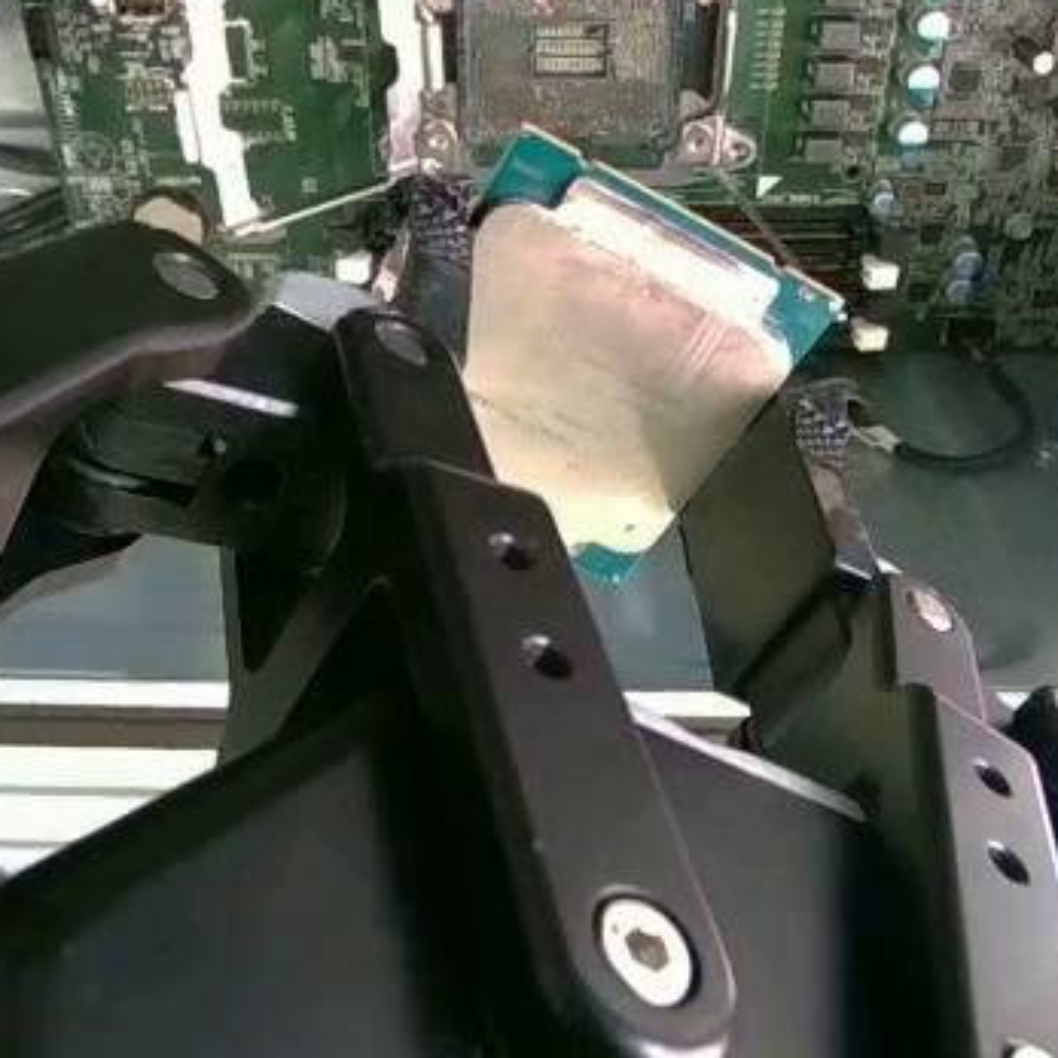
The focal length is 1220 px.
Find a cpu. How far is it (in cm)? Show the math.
Position in the image: (644, 324)
Edge pixels: (477, 226), (733, 447)
Span in pixels = sqrt((733 - 477)**2 + (447 - 226)**2) = 338 px
Physical span ~ 4.1 cm
Depth = focal length * physical span / span in pixels = 1220 * 4.1 / 338 = 14.8 cm
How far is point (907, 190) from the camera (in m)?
0.335
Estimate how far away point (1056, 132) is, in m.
0.326
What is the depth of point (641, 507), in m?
0.151
